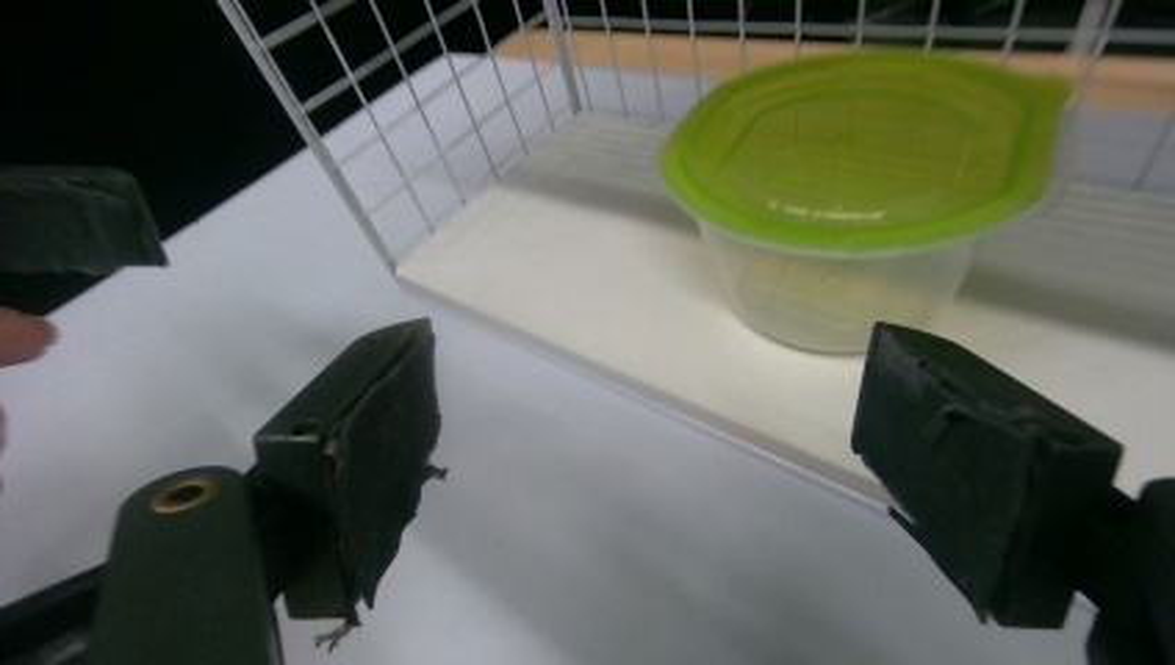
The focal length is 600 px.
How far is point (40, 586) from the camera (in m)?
0.229
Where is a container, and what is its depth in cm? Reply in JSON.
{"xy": [849, 159], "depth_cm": 17.3}
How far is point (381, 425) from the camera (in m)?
0.077
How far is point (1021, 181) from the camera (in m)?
0.145
